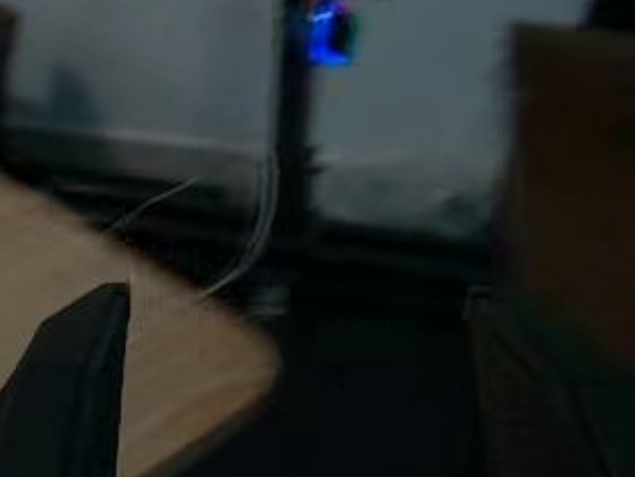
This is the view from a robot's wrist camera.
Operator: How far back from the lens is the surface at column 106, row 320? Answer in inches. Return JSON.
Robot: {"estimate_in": 3.7}
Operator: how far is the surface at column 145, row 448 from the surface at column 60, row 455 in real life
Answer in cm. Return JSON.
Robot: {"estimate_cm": 21.4}
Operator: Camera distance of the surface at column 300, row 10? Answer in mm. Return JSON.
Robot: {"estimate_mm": 1074}
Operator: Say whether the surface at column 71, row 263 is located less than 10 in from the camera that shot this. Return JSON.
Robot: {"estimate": false}
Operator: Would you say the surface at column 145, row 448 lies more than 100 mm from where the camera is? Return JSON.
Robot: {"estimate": true}
